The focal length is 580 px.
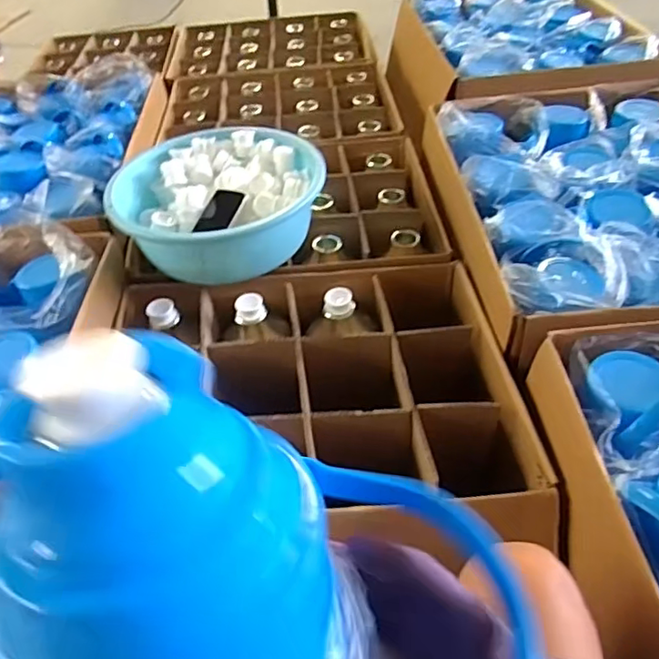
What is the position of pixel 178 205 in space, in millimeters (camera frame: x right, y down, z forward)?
(-260, -215, 1009)

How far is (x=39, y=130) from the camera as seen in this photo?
138.5 centimetres

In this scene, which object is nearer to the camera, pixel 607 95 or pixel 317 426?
pixel 317 426

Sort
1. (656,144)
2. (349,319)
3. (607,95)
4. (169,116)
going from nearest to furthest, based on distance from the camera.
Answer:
(349,319) < (656,144) < (607,95) < (169,116)

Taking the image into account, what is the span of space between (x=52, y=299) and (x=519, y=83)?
112.2 centimetres

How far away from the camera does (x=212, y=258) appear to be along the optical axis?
0.94m

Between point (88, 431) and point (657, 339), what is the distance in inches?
29.77

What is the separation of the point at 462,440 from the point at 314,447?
224 mm

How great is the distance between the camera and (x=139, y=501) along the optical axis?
0.22 meters

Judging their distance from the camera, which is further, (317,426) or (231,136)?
(231,136)

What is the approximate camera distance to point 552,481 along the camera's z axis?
70.5 cm

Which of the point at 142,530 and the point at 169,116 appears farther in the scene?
the point at 169,116

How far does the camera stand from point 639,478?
0.63m

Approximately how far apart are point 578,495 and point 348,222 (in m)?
0.63

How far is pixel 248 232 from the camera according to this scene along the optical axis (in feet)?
3.08

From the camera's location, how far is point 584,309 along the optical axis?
796mm

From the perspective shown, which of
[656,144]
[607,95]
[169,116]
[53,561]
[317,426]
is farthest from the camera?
[169,116]

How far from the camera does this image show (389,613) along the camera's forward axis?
15.50 inches

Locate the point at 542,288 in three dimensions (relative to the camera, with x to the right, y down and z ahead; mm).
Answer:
(294, -57, 804)

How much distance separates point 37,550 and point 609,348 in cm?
73.6

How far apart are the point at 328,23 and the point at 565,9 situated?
0.73 metres

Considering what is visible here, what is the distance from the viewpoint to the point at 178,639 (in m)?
0.23

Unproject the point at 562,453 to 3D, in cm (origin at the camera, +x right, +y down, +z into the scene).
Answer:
(28.7, 15.3, 72.0)
